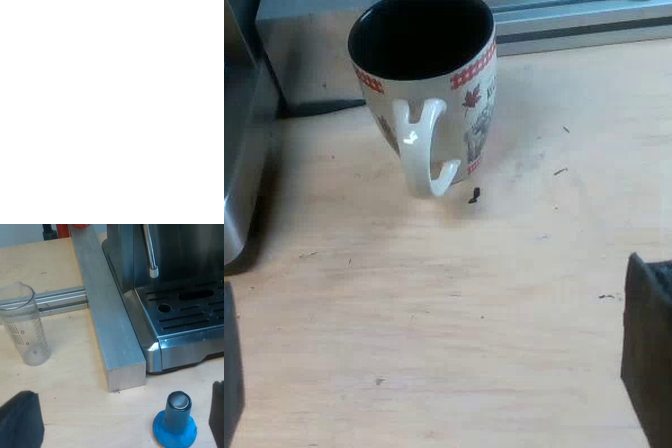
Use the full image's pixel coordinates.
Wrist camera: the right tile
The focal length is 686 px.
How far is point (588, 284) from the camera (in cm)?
38.0
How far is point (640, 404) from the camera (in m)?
0.11
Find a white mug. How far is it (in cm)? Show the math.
Location: (426, 83)
Edges: (371, 111), (495, 69)
Size in pixels = √((495 − 371)² + (111 − 69)²) = 131 px
Actual size ≈ 7.4 cm
Depth = focal length × actual size ÷ size in pixels = 686 × 7.4 ÷ 131 = 38.8 cm
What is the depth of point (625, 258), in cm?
38.7
